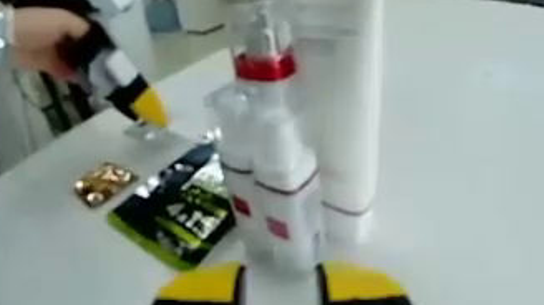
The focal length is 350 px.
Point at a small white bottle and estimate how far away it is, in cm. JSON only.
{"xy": [286, 163], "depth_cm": 17.1}
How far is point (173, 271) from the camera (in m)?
0.232
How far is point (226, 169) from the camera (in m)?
0.203
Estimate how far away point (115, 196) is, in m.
0.317
